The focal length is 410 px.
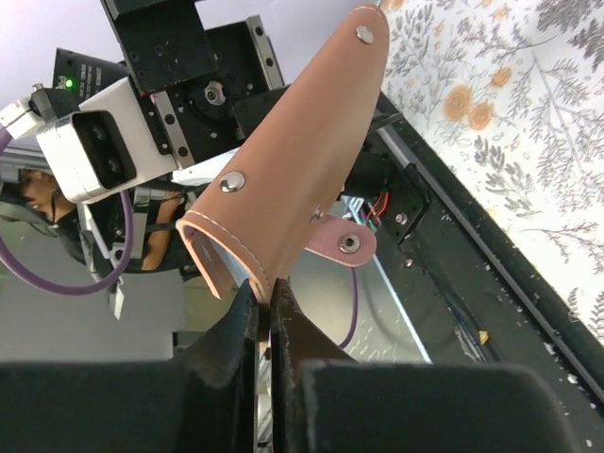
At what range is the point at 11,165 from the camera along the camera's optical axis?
2.336 feet

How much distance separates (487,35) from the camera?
1.425 feet

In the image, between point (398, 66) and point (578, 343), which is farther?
point (398, 66)

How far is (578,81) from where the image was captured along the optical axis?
34.5 centimetres

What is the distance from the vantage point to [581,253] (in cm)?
32.8

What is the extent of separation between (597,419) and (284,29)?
664mm

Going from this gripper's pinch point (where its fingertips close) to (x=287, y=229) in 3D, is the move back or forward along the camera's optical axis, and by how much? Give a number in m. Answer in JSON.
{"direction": "back", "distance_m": 0.020}

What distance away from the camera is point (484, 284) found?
1.326 feet

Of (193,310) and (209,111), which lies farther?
(193,310)

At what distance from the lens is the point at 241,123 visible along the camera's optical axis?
0.241m

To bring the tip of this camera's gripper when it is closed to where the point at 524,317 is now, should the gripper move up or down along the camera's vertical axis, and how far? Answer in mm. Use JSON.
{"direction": "down", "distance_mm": 58}

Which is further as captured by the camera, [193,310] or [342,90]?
[193,310]

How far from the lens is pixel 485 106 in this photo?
427mm

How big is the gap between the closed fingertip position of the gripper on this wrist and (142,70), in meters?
0.141

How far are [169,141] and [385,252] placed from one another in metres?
0.372

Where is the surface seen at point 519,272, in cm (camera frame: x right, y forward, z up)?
(19.1, 37.5, -4.1)

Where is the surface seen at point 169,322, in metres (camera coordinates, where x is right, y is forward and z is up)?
(-0.789, 2.353, -0.567)

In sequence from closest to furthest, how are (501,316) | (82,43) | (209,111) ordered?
(209,111) < (501,316) < (82,43)

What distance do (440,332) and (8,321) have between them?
2379 mm

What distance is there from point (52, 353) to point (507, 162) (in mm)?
2324

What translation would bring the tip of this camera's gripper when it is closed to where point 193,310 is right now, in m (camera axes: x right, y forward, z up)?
(-0.686, 2.425, -0.518)

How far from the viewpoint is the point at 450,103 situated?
1.547ft

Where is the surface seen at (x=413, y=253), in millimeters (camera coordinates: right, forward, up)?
(131, 494, -32)

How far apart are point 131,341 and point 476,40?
2.258 metres

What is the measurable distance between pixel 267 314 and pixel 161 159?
0.163 m

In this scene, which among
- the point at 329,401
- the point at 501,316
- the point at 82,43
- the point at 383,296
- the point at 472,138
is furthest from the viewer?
the point at 82,43

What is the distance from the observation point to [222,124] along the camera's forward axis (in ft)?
0.821
